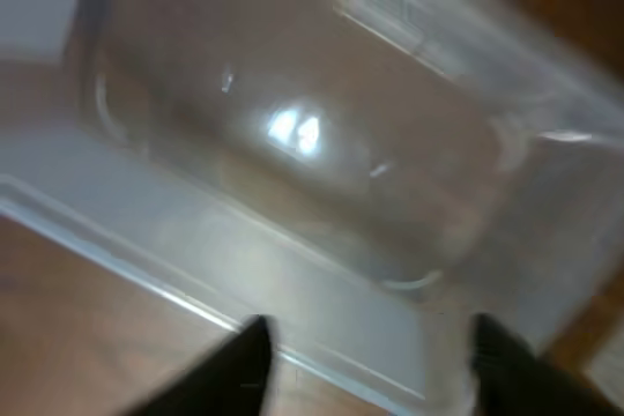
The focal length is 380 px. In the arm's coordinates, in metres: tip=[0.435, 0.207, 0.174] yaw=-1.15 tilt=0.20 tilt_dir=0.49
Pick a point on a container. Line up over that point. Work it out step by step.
Container: at (358, 168)
Where the gripper would land: (371, 196)
Offset right in the image ≈ -0.009 m
Offset up in the image ≈ 0.021 m
Image right, in the arm's axes = (cos(yaw), sin(yaw)) = (cos(-1.15), sin(-1.15)) = (0.408, -0.913)
Image up, in the arm's axes = (-sin(yaw), cos(yaw)) = (0.913, 0.408)
Move = offset right * image right + offset up * image up = -0.009 * (0.408, -0.913) + 0.021 * (0.913, 0.408) = (0.016, 0.017) m
New position = tip + move = (0.435, 0.207) + (0.016, 0.017) = (0.451, 0.224) m
Distance to move = sqrt(0.016^2 + 0.017^2) = 0.023 m
Lined up to begin with (within 0.02 m)? 0.023 >= 0.02, so no
